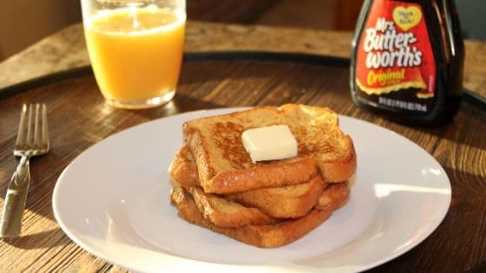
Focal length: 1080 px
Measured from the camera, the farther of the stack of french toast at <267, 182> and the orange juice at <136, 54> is the orange juice.
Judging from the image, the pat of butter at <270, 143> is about 3.4 centimetres long.
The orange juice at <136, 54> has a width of 7.6 centimetres.
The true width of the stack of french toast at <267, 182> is 11.8 centimetres.
